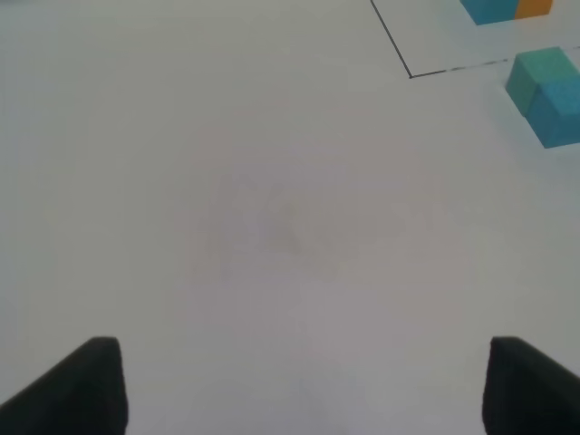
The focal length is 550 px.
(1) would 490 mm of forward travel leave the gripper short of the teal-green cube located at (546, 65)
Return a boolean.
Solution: false
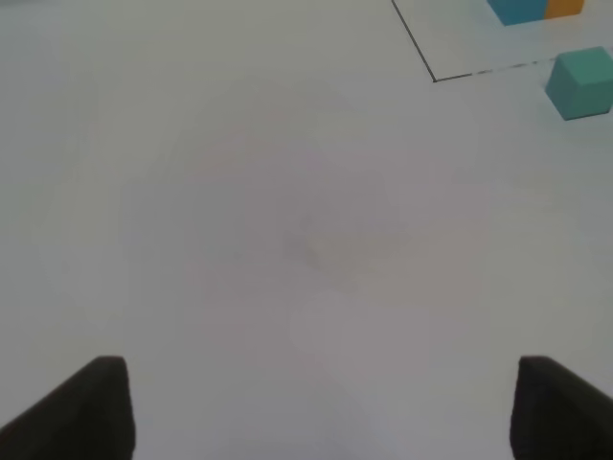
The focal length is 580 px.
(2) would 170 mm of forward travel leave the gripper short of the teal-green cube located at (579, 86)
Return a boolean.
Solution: true
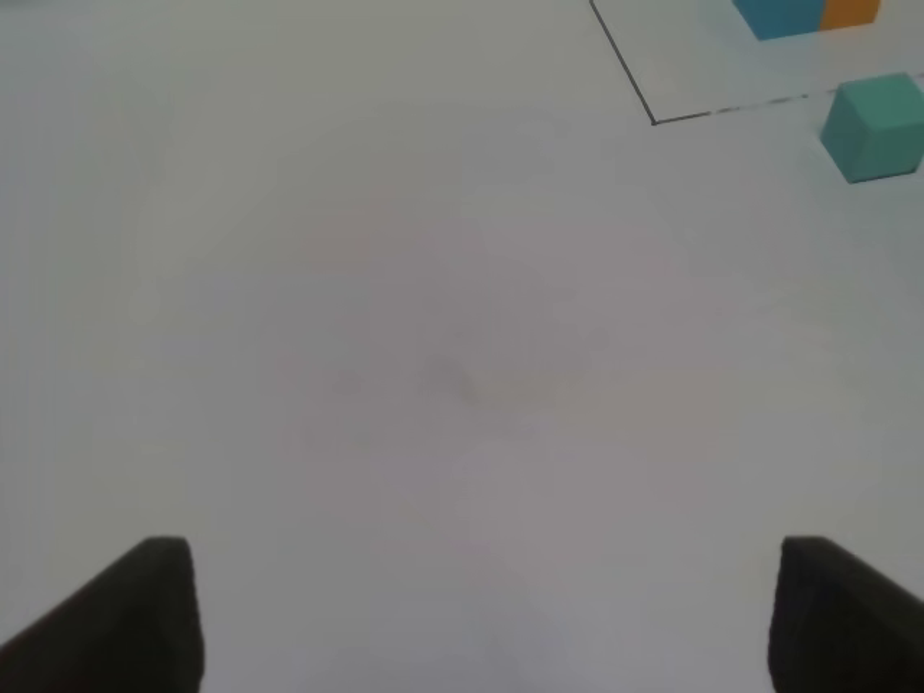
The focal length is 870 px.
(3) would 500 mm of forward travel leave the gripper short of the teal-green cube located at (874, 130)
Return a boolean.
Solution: false
